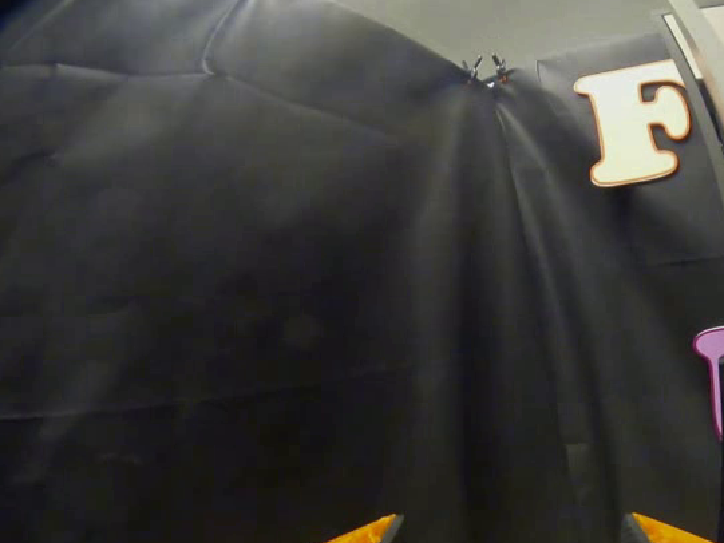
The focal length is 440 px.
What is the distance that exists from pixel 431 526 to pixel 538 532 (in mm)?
289

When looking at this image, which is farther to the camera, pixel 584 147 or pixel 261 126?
pixel 584 147

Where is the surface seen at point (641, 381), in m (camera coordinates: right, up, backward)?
(0.498, -0.223, -0.628)

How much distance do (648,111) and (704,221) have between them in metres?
0.282

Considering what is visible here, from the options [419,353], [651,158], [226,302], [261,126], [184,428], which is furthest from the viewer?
[651,158]

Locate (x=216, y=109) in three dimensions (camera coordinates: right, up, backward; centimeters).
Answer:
(-18.4, 21.2, -44.9)

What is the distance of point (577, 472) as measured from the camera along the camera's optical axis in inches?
26.31

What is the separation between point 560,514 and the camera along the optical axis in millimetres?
630

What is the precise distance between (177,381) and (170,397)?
0.058ft

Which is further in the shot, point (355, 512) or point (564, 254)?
point (564, 254)

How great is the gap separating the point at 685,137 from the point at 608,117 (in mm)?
170

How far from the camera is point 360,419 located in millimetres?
474

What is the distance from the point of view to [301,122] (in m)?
0.530

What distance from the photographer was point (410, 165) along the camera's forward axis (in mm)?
654

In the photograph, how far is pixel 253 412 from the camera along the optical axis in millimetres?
399

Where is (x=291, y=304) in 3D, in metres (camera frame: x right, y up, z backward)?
(-0.078, -0.038, -0.463)

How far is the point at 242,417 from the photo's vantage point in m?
0.391

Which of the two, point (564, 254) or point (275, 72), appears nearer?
point (275, 72)

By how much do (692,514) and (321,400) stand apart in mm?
732

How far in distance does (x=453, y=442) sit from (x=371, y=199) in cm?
39.7

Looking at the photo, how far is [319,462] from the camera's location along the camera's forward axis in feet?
1.389

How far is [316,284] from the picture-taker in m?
0.492

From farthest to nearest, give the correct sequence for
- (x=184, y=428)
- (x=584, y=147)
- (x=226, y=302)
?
(x=584, y=147), (x=226, y=302), (x=184, y=428)
